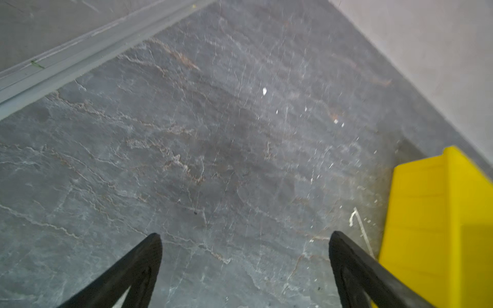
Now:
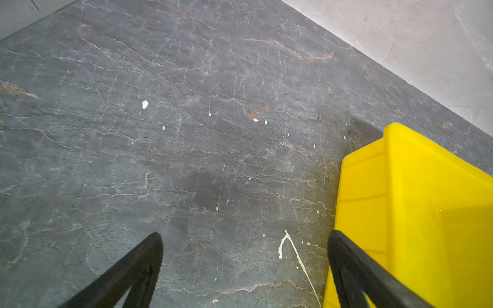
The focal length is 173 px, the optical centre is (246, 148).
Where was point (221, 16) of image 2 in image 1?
[311, 30]
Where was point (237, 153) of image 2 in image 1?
[324, 144]
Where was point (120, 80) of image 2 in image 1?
[248, 68]
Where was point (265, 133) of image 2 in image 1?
[342, 133]
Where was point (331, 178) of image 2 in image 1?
[385, 179]
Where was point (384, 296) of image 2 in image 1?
on the gripper
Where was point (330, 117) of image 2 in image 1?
[387, 133]
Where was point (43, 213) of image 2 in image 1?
[210, 153]
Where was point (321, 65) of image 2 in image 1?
[382, 89]
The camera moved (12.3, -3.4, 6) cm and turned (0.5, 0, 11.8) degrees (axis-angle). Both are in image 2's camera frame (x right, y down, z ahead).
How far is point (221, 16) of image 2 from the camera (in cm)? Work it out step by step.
Match in image 1: (311, 30)
Lens distortion: small, but non-square pixels can throw off triangulation
Depth by eye ~ 28.3 cm
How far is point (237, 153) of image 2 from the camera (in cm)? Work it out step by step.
Match in image 1: (324, 144)
Lens distortion: small
Corrected for the turn = (324, 144) rotated by (-0.5, 0, -11.8) degrees = (322, 130)
Disparity in x = 322 - 237 = 85 px
Pixels from centre = 322 - 246 = 76 px
Depth = (focal length * move right - pixels from centre * move ahead) / disparity = (173 * 12.3 - 76 * 6) / 85 = (2127.9 - 456) / 85 = 1671.9 / 85 = 19.7 cm
